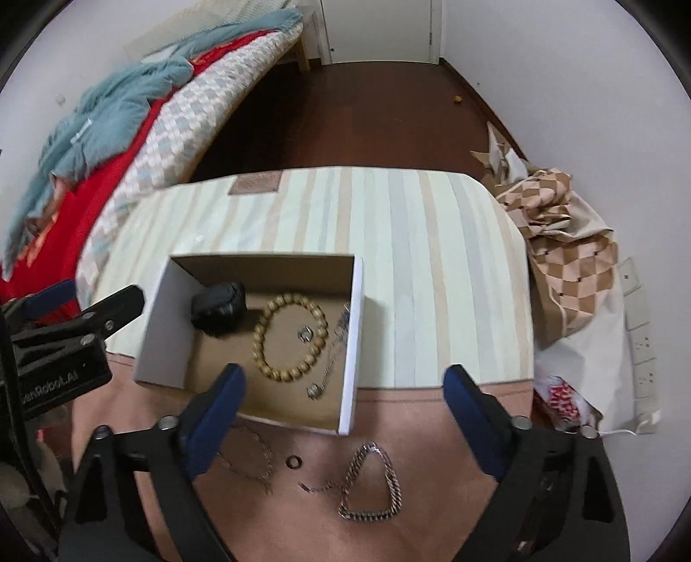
From the viewpoint of this photo, the spot at [179, 314] is 222 mm away.
From the viewpoint of this photo, the spot at [182, 426] is 66 mm away.
From the viewpoint of this photo, the spot at [301, 318] is 244 mm away.
From the viewpoint of this photo, the spot at [425, 120] is 1062 mm away.
From the viewpoint of this photo, the spot at [535, 477] is 43 mm away.
From the viewpoint of this photo, the spot at [527, 115] is 703 mm away.
